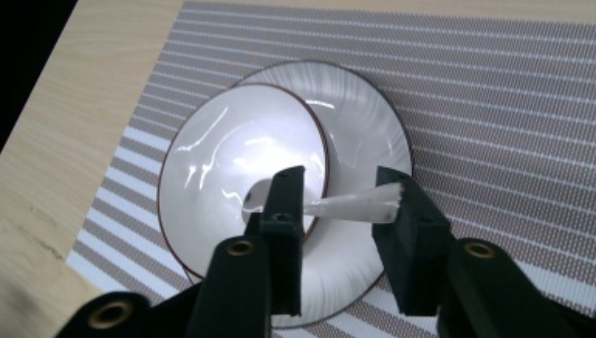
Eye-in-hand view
Tell me how far into the scene the point at <181, 168> sits, measured from the camera. Reply in plain English. The point at <181, 168> sits about 21.8 centimetres away.
What is the depth value of the point at <73, 16>? Reply in plain English. I'd estimate 46.2 centimetres.
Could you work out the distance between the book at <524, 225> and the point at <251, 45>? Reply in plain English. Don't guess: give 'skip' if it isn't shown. skip
Find a bowl. Give the pixel, then the depth in cm. Don't guess: give 'skip' if it isn't shown. <212, 160>, 22.4 centimetres
what is distance of the saucer at <366, 123> to the camera
Reply in plain English. Don't guess: give 'skip' if it isn't shown. Maybe 23.3 centimetres.
I'd like the distance from the camera to the placemat at <522, 100>. Reply in plain English. Don't guess: give 'skip' if it isn't shown. The placemat at <522, 100> sits about 20.7 centimetres away.
